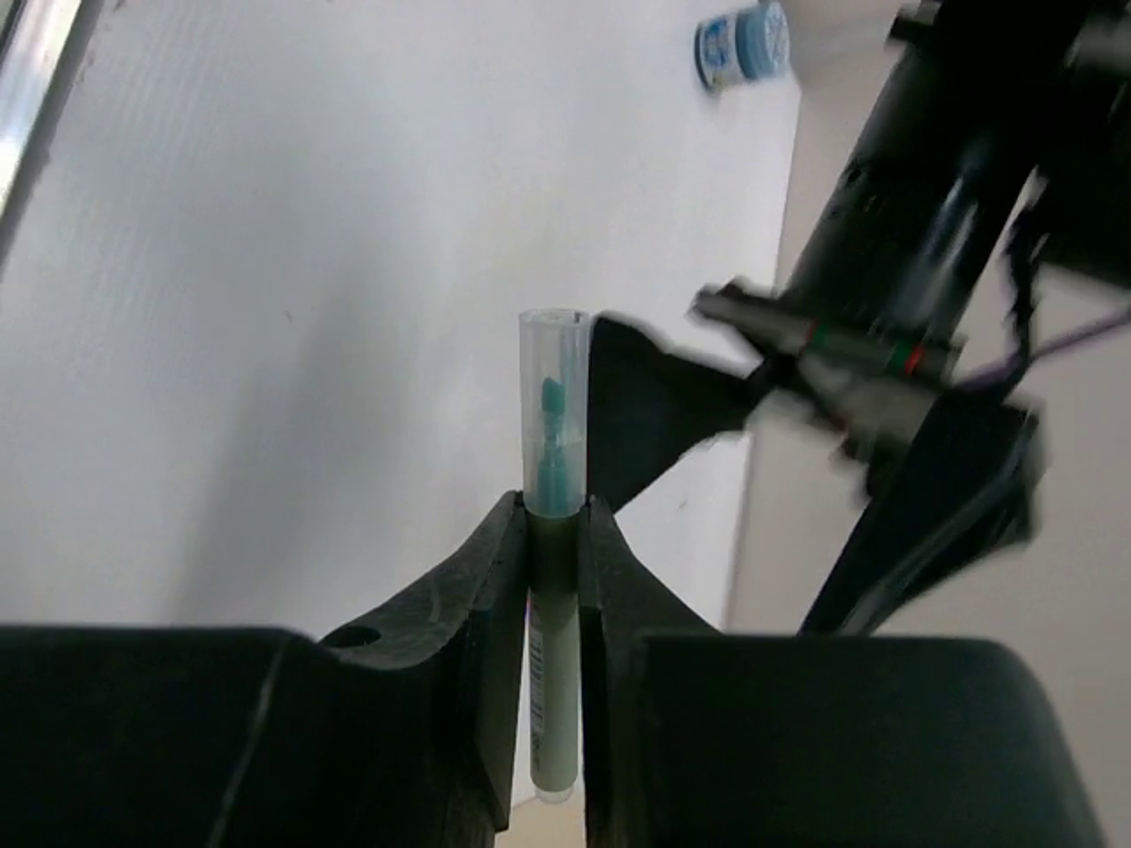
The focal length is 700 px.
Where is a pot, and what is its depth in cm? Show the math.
Pixel: (743, 43)
Endpoints: (694, 58), (789, 34)
Span in the image = sqrt((789 - 694)^2 + (58 - 34)^2) = 98 px
Physical span ≈ 9.0 cm
Distance = focal length * physical span / span in the image = 700 * 9.0 / 98 = 64.3 cm
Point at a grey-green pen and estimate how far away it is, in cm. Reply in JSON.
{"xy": [550, 530], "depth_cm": 13.8}
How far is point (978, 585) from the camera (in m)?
0.641
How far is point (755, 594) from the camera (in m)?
0.772
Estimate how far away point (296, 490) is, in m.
0.342
